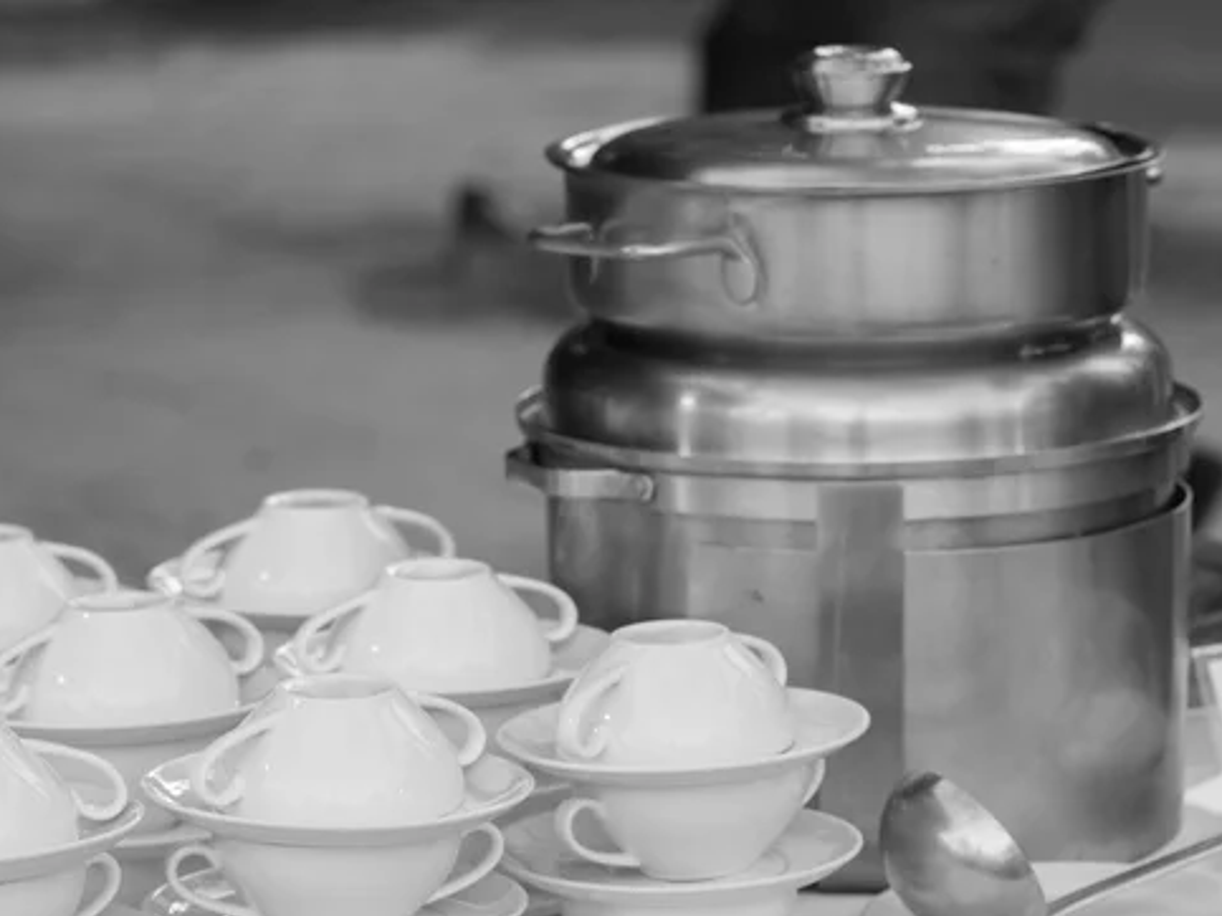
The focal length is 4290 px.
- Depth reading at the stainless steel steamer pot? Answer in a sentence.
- The stainless steel steamer pot lies at roughly 2.06 m from the camera.
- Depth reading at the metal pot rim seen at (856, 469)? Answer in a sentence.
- The metal pot rim seen at (856, 469) lies at roughly 2.05 m from the camera.
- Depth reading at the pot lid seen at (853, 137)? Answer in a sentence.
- The pot lid seen at (853, 137) lies at roughly 2.11 m from the camera.
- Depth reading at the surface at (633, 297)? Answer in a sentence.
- The surface at (633, 297) lies at roughly 2.12 m from the camera.
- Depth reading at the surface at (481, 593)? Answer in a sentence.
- The surface at (481, 593) lies at roughly 2.03 m from the camera.
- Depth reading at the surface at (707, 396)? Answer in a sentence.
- The surface at (707, 396) lies at roughly 2.09 m from the camera.
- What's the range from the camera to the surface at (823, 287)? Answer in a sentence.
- The camera sees the surface at (823, 287) at a depth of 2.06 m.
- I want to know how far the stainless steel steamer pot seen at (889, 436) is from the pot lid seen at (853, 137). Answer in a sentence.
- As the crow flies, the stainless steel steamer pot seen at (889, 436) to the pot lid seen at (853, 137) is 0.16 m.
